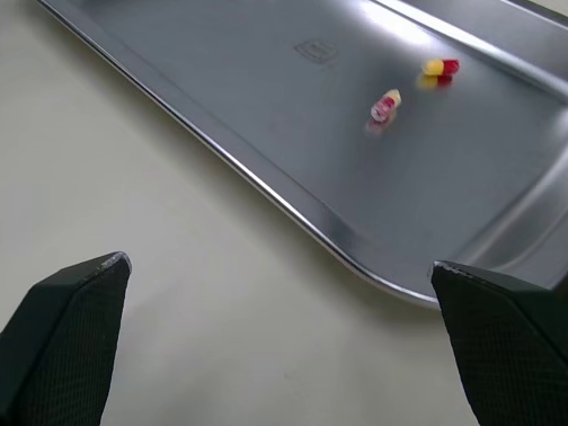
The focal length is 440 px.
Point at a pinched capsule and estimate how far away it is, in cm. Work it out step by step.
Pixel: (446, 67)
Edges: (423, 67), (459, 67)
Size in pixels = 459 - 423 = 36 px
True size ~ 1.9 cm
Distance = focal length * true size / size in pixels = 440 * 1.9 / 36 = 23.2 cm
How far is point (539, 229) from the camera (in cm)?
15.9
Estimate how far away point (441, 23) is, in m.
0.260
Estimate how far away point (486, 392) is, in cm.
7.9
